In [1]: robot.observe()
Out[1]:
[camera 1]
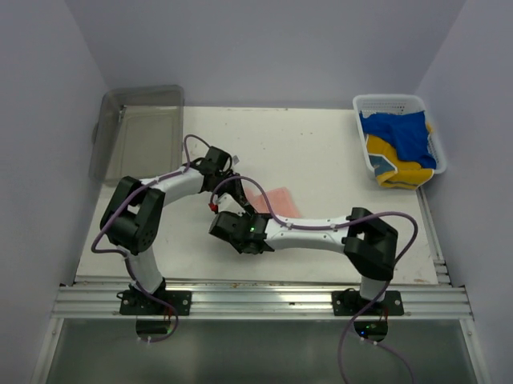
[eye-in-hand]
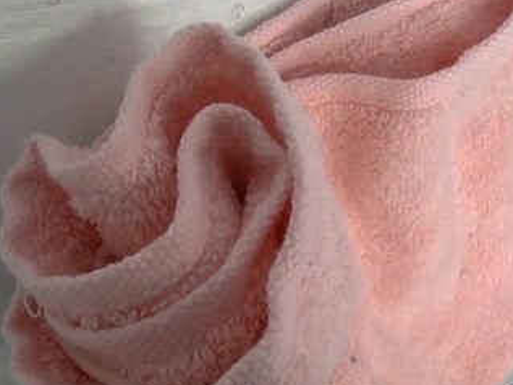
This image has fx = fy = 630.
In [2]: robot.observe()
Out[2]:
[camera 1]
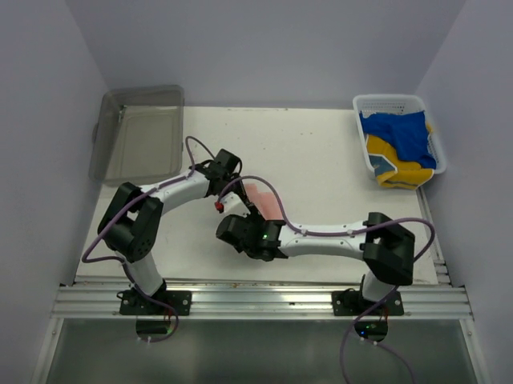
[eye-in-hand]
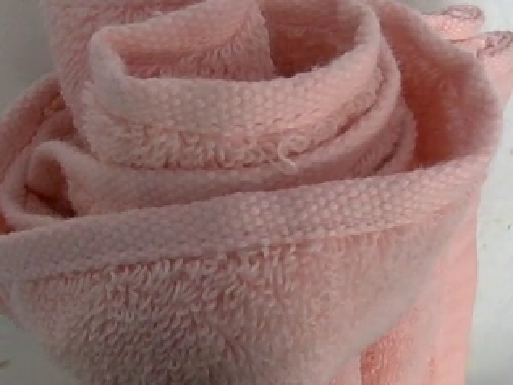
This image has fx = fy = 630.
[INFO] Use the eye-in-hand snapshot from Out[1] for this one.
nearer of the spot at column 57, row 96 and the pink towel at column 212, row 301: The pink towel at column 212, row 301.
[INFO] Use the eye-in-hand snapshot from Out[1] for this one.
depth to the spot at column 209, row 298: 86 millimetres.
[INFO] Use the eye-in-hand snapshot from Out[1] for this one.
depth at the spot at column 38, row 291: 90 millimetres.
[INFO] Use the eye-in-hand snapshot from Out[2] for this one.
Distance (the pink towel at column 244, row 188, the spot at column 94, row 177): 21 millimetres.
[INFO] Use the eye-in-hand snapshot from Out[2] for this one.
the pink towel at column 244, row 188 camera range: 85 millimetres.
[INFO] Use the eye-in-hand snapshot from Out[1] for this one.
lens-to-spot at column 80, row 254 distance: 101 millimetres.
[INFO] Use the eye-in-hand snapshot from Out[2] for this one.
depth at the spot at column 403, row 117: 108 millimetres.
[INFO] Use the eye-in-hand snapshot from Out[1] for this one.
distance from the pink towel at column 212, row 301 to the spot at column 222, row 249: 8 millimetres.
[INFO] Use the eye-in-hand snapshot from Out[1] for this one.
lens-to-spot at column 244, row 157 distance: 99 millimetres.
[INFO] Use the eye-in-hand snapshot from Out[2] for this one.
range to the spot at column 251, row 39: 98 millimetres.
